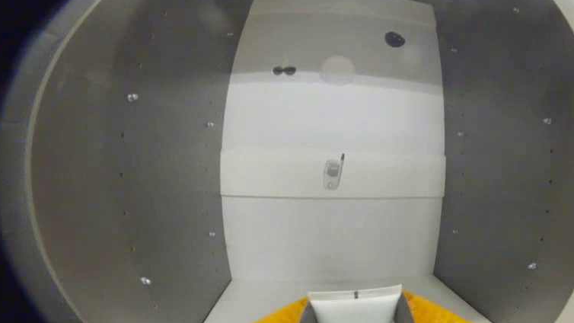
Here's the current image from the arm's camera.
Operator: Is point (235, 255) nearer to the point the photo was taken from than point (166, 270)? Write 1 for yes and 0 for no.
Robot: 0
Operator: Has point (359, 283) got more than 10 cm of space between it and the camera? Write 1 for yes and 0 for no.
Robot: 1
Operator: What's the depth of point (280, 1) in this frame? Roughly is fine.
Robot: 41 cm
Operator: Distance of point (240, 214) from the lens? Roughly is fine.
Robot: 40 cm
